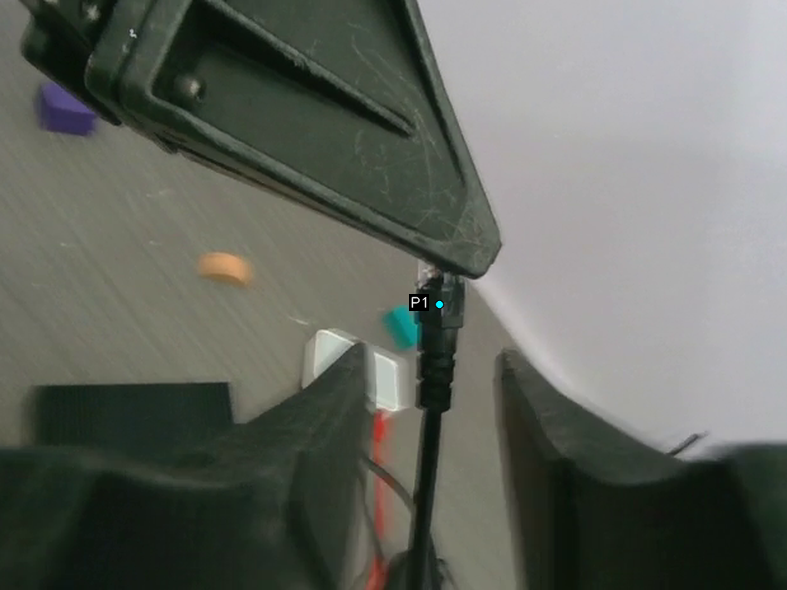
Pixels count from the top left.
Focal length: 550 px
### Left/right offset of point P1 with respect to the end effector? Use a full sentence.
The side-to-side move that centers the gripper on point P1 is 0.2cm to the right.

